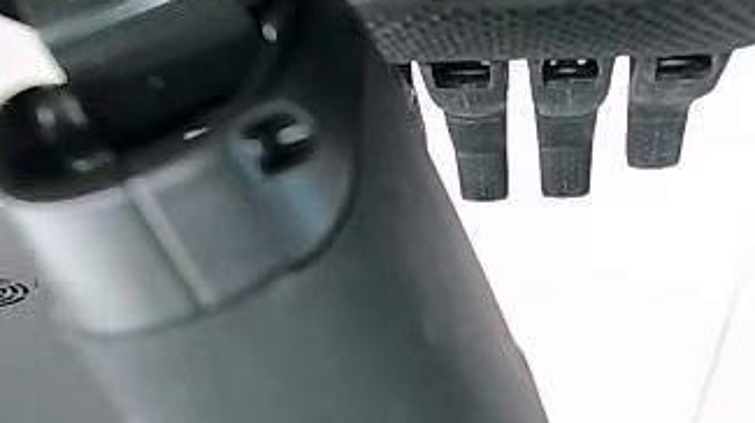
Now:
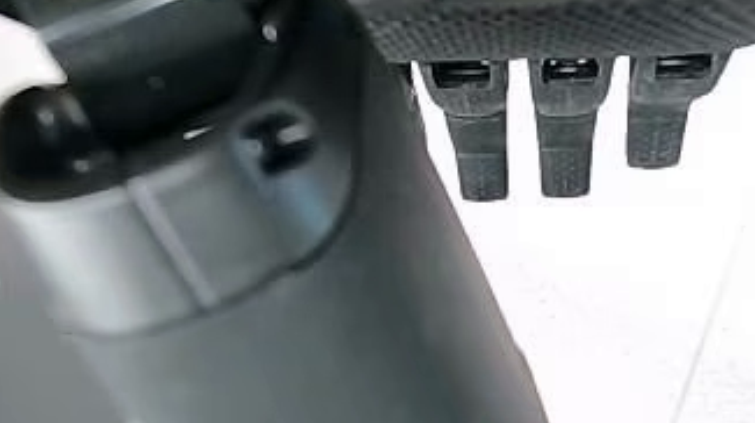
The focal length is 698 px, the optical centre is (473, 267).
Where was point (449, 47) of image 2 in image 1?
on the gripper
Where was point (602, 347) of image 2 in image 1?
[625, 341]
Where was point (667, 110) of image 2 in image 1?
on the gripper
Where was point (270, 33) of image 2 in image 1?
on the gripper
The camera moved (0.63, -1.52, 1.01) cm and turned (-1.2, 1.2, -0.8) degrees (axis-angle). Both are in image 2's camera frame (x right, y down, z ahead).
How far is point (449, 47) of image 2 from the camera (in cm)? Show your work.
Same point in image 1: it moves with the camera, so can't triangulate
Depth ≈ 7.8 cm
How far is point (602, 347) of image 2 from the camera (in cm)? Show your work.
Same point in image 1: (625, 341)
Lens distortion: small
Without the rotation = (625, 341) rotated by (1.2, -1.2, 0.8) degrees = (609, 328)
Disparity in y = 328 - 347 = -19 px
Pixels from centre = 328 - 267 = 61 px
Depth = (focal length · move down - pixels from centre · move ahead) / disparity = (698 · (-1.52) - 61 · 1.01) / (-19) = (-1060.96 - 61.61) / (-19) = -1122.57 / (-19) = 59.1 cm
